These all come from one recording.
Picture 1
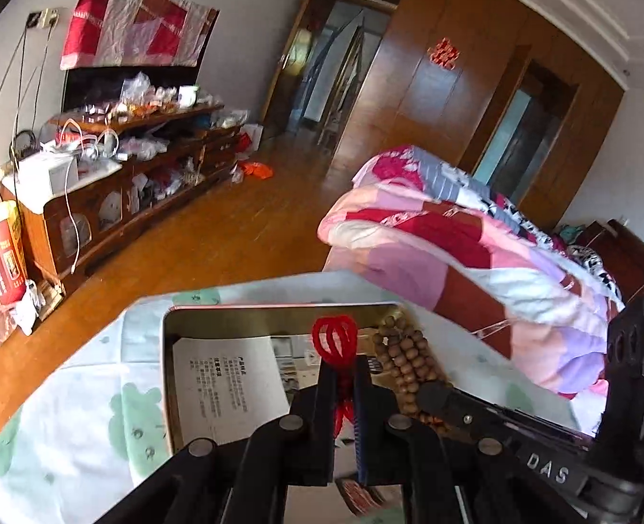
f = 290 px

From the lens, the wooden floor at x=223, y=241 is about 136 centimeters away.
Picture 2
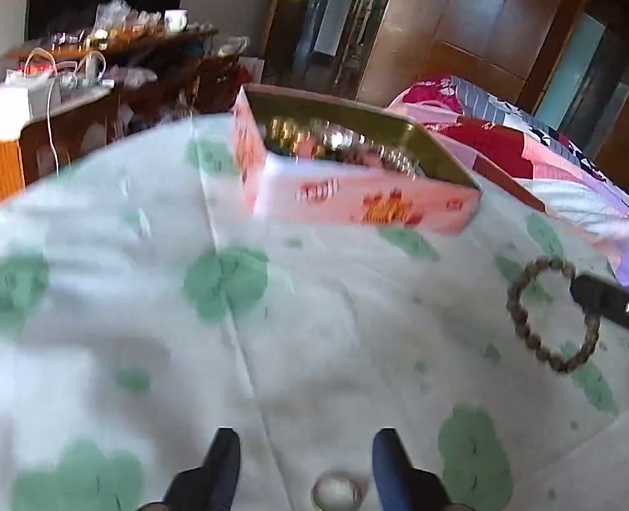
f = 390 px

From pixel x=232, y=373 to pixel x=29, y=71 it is 143 centimeters.
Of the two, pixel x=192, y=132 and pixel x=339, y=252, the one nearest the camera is pixel x=339, y=252.
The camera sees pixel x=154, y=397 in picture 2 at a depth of 14 centimeters.
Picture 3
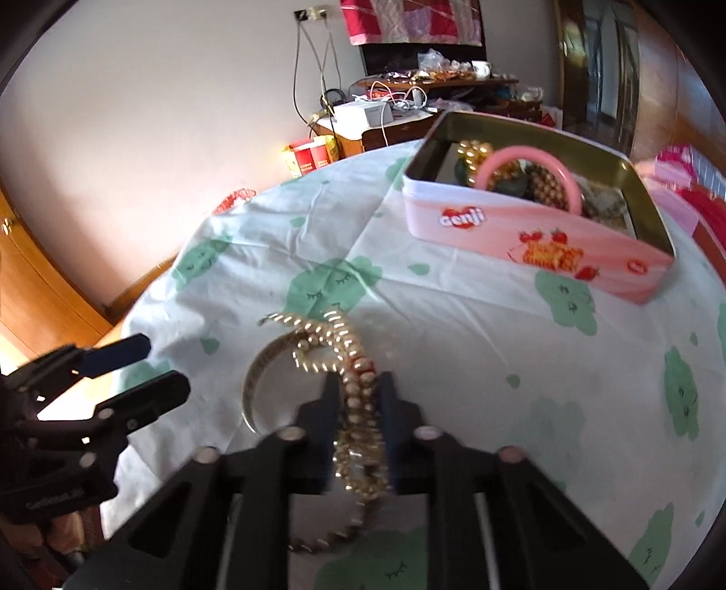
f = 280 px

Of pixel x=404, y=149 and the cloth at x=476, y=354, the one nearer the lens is the cloth at x=476, y=354.
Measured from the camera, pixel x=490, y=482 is 6 centimeters away.
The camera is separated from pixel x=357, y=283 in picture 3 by 17 centimeters.
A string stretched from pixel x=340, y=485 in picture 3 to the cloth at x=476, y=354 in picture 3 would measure 9 centimeters.
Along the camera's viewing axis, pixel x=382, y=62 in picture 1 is 233 centimeters out.
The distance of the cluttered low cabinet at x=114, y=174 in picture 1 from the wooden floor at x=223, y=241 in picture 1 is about 64 centimeters.
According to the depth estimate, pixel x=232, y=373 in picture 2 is 16 centimeters from the camera.
